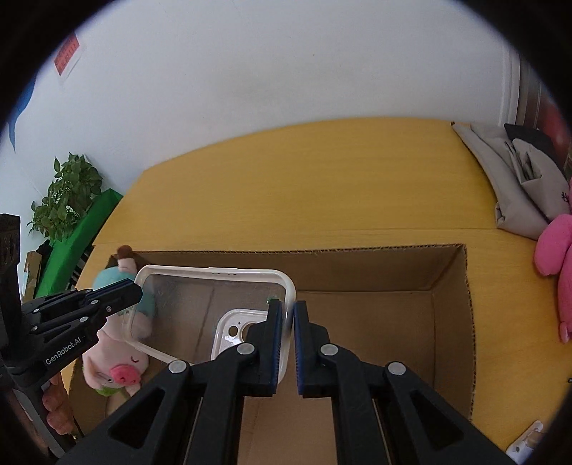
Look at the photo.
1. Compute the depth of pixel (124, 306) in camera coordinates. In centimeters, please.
14.2 centimeters
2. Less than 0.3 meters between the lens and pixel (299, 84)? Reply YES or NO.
NO
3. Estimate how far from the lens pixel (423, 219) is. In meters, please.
0.257 meters
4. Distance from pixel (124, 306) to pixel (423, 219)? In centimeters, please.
35.1 centimeters
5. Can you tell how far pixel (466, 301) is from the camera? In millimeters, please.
116 millimeters
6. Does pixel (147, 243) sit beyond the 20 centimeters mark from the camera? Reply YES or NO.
YES
